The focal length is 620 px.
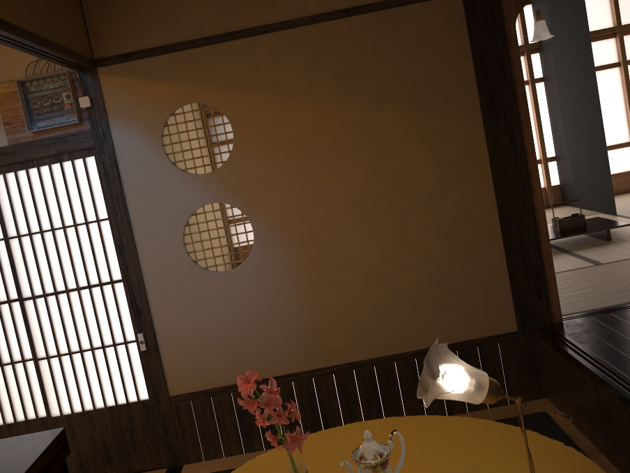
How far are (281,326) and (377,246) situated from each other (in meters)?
0.75

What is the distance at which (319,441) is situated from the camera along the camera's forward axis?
2288 mm

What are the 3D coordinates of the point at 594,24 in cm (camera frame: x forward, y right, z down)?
(1178, 534, -404)

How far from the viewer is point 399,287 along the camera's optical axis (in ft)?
12.2

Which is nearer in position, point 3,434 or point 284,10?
point 284,10

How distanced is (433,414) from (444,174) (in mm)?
1451

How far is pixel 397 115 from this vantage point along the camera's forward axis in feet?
11.7

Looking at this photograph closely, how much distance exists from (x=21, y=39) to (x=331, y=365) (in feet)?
7.96

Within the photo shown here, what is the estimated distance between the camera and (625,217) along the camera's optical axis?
6.46 meters

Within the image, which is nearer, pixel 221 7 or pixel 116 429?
pixel 221 7

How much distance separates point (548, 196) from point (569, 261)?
298cm

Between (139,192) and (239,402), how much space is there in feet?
7.01

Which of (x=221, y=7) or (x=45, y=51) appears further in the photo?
(x=221, y=7)

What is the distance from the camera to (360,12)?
3.49 m

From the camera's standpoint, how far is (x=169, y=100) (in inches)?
140

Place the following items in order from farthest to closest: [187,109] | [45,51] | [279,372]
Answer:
[187,109], [279,372], [45,51]

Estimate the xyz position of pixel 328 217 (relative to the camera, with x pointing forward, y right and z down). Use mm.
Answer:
(3653, 80, -114)

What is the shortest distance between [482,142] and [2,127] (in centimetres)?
281

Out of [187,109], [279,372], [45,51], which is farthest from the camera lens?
[187,109]

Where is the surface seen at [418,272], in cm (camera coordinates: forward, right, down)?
(371, 62, 21)

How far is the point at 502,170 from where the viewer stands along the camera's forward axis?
363 cm

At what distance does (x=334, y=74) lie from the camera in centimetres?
354

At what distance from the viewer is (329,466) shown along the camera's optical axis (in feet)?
6.88
